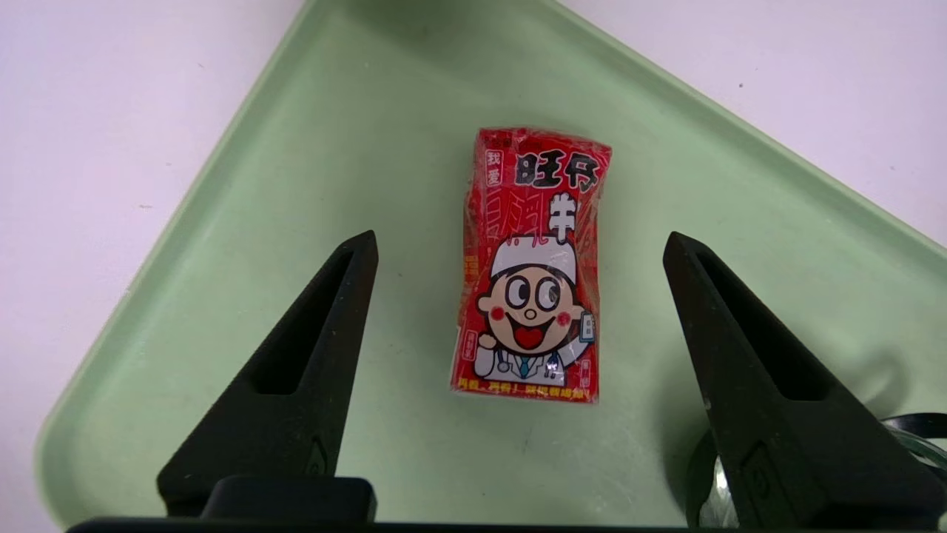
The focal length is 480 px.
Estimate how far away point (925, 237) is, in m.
0.179
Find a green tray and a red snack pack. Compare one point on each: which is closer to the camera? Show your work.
Green tray: pixel (340, 161), depth ~ 18.7 cm
Red snack pack: pixel (527, 320), depth ~ 14.8 cm
Compare the depths: 14.8 < 18.7
Closer: red snack pack
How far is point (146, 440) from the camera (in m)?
0.190
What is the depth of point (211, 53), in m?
0.190
